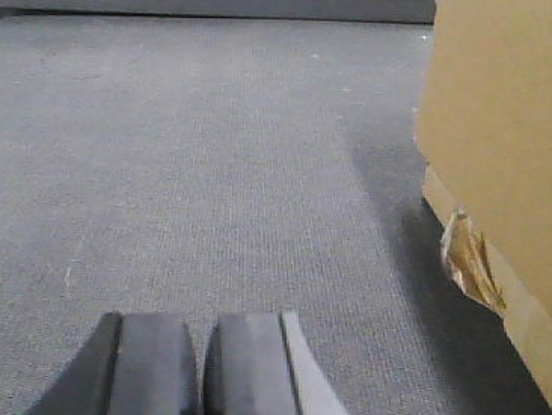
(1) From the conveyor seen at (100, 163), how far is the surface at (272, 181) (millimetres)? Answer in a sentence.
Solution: Taking depth into account, the conveyor seen at (100, 163) and the surface at (272, 181) are 125 mm apart.
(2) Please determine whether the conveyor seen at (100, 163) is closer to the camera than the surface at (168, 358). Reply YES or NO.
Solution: NO
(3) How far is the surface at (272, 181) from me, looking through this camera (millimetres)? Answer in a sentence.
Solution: From the viewpoint of this photo, the surface at (272, 181) is 518 mm away.
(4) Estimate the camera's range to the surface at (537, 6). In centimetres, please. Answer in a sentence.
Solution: Measured from the camera, the surface at (537, 6) is 32.2 cm away.
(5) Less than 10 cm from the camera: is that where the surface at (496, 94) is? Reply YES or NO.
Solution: NO
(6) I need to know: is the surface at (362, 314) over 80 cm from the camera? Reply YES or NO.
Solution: NO
